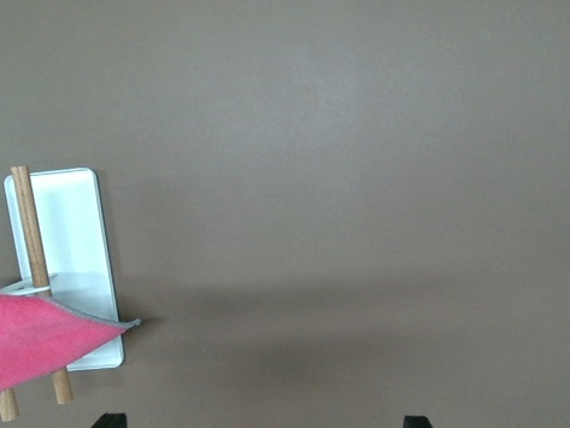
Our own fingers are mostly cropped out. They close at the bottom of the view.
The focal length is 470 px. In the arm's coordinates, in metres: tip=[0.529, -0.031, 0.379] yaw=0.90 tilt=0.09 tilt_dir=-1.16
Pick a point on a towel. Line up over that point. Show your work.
Towel: pixel (19, 339)
Spot straight below the gripper: (302, 246)
Gap right in the image ≈ -0.258 m
Gap up in the image ≈ -0.061 m
Image right, in the arm's axes = (cos(yaw), sin(yaw)) = (cos(0.90), sin(0.90)) = (0.622, 0.783)
Image up, in the arm's axes = (-sin(yaw), cos(yaw)) = (-0.783, 0.622)
Move = gap right × image right + gap up × image up = -0.258 × (0.622, 0.783) + (-0.061) × (-0.783, 0.622) = (-0.113, -0.240) m
Target = tip + move = (0.529, -0.031) + (-0.113, -0.240) = (0.416, -0.271) m
Distance to move = √((-0.113)² + (-0.240)²) = 0.265 m
Lined up before the move (within 0.02 m)? 0.265 ≥ 0.02, so no
